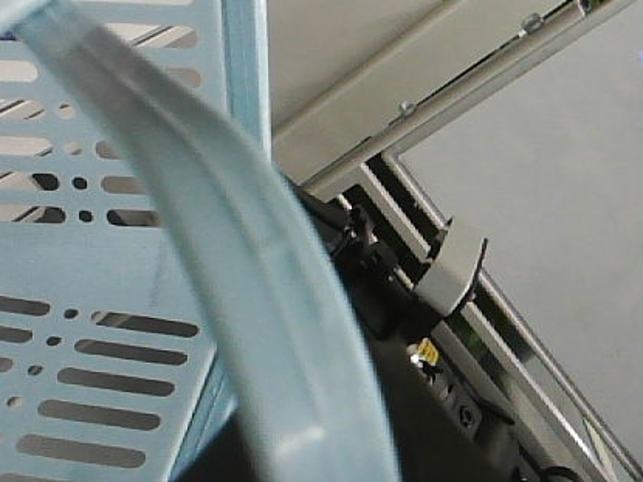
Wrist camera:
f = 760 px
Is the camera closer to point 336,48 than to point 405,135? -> No
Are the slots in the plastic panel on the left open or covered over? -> The slots are open, and you can see through them.
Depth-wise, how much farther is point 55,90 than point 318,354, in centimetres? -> ~22.9 cm
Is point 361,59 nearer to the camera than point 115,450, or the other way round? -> Point 115,450
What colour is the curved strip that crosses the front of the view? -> Pale blue
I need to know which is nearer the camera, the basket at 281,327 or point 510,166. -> The basket at 281,327
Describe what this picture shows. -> A close, tilted view of a light blue plastic basket with slotted sides and a blurry curved strip in front, with black equipment, metal rails and a plain pale surface behind it.
